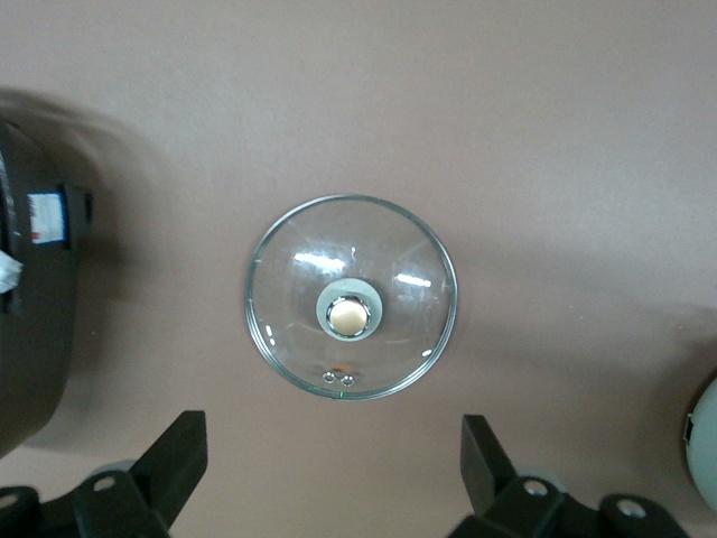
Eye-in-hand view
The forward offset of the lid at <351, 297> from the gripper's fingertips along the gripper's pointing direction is 28.2 centimetres.
